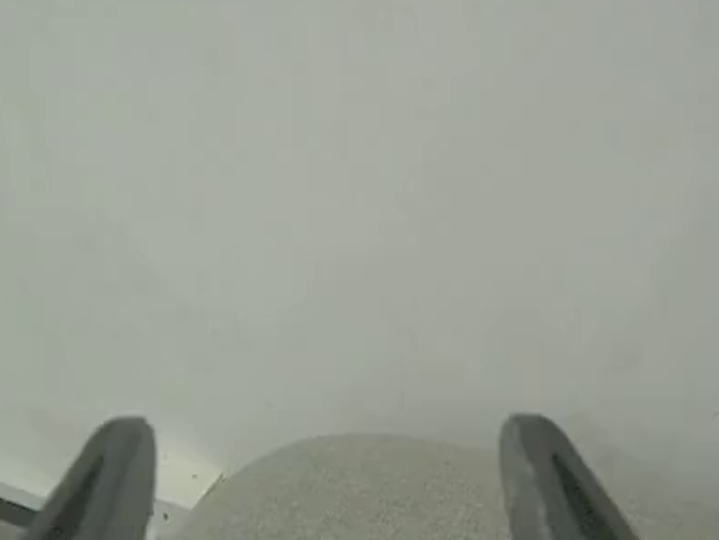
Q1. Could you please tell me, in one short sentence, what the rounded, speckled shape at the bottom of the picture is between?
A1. It is between the two gripper fingers in the view.

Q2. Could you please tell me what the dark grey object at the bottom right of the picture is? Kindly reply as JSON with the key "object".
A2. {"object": "gripper finger"}

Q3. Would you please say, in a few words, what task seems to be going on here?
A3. Unclear; possibly approaching a rounded, speckled object

Q4. Measure how far the spot at pixel [439, 203] and the point at [475, 48] are from each other. Measure in metres.
A4. Roughly 0.093 meters.

